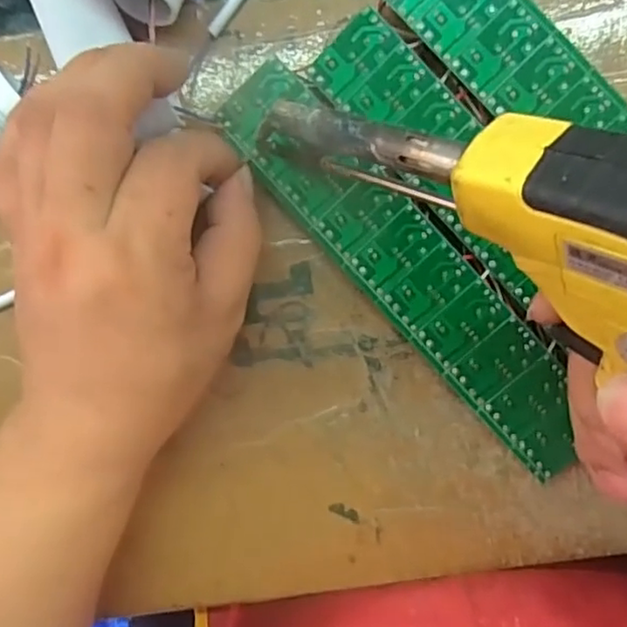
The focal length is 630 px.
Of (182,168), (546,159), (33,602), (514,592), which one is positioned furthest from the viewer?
(514,592)

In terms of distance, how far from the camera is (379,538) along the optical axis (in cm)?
27.8

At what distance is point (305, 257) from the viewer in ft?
0.898

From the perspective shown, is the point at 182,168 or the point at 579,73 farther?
the point at 579,73

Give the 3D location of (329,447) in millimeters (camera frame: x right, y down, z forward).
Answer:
(7, 59, 277)

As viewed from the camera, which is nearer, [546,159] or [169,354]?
[546,159]

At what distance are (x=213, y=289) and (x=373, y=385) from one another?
8.8 cm

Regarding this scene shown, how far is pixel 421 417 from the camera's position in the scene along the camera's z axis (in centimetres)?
27.6

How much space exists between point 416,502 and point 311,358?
0.079 m

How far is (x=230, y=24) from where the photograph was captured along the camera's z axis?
26.9 centimetres

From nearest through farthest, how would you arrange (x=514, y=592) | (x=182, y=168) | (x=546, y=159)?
(x=546, y=159)
(x=182, y=168)
(x=514, y=592)

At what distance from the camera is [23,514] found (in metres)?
0.226

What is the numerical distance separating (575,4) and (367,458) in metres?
0.211

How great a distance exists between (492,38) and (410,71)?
34 mm

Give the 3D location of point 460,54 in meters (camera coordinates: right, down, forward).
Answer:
(0.058, -0.102, 0.249)

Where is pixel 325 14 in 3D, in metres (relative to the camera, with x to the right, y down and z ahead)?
(0.005, -0.127, 0.268)

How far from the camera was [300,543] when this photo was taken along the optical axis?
0.278m

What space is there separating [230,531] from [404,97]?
20.0 cm

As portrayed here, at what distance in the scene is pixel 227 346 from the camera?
0.237 metres

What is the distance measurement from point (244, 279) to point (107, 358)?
60mm

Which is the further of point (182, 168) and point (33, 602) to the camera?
point (33, 602)

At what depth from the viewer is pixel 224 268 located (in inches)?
9.20

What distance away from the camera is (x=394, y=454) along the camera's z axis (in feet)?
0.908
